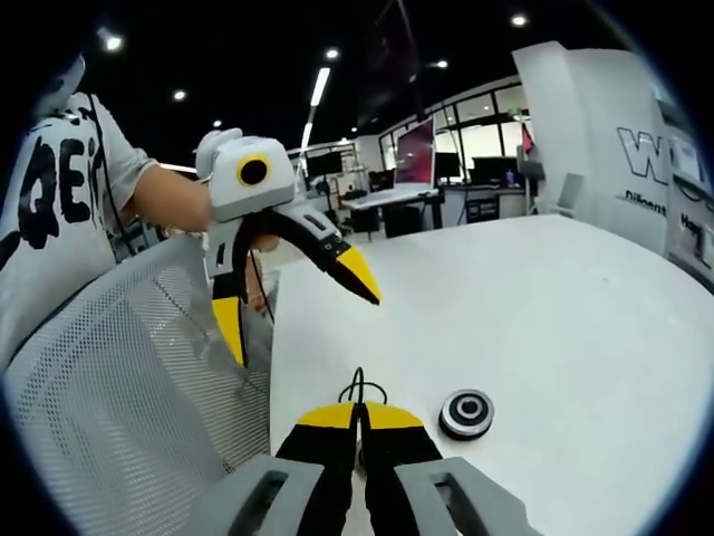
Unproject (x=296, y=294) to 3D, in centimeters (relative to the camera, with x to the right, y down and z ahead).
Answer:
(-11.3, 2.0, 41.0)

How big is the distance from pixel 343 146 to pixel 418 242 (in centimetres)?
464.7

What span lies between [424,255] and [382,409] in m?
0.419

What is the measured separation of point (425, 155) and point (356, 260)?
23.72 inches

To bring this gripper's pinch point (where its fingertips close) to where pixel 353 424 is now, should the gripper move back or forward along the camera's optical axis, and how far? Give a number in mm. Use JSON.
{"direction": "back", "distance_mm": 42}

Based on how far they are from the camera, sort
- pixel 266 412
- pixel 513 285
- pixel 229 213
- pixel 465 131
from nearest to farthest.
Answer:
pixel 229 213 → pixel 266 412 → pixel 513 285 → pixel 465 131

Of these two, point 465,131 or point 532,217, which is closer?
point 532,217

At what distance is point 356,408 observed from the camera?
10.0cm

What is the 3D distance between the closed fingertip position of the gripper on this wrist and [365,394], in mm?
83

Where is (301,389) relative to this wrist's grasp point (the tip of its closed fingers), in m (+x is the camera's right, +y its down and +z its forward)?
(-0.062, 0.044, 0.089)

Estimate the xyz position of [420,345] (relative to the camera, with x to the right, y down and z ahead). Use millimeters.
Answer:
(65, 68, 245)

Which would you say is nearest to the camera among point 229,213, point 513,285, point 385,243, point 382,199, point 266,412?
point 229,213

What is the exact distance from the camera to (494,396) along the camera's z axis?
16.4 centimetres

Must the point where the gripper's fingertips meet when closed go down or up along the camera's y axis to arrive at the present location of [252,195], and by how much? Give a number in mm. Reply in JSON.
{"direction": "up", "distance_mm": 136}

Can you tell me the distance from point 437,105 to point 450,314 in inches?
170.26

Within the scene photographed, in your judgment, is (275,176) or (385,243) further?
(385,243)

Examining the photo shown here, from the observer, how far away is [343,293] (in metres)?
0.384

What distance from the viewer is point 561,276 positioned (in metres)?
0.306

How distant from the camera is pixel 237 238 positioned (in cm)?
17.8

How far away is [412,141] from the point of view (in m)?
0.702

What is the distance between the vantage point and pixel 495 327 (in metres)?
0.243

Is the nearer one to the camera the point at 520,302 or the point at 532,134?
the point at 520,302

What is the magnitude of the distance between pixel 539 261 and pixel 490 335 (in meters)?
0.265

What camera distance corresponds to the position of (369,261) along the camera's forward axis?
1.624 ft

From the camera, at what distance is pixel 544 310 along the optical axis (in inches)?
9.61

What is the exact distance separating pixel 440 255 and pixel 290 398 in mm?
387

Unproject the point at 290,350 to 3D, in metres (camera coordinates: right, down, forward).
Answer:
(-0.084, 0.082, 0.273)
